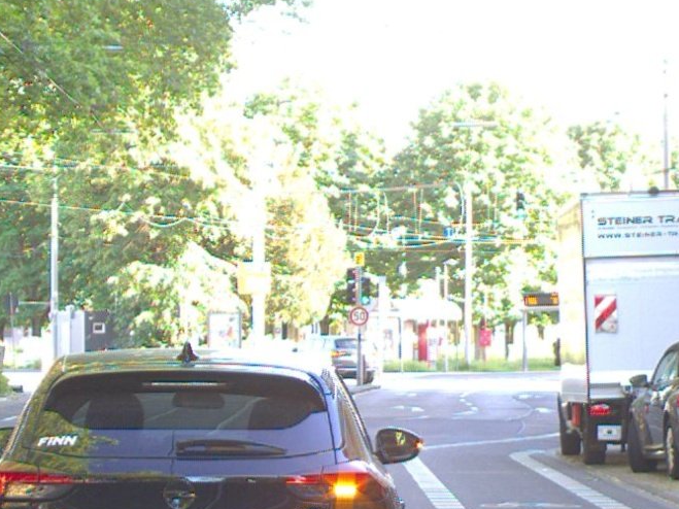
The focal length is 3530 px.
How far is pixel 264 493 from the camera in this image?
41.6ft

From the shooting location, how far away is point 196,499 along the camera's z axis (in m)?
12.7

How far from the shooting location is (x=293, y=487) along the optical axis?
12.7 m

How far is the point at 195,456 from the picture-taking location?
41.9ft

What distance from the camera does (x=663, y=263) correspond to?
4056 cm
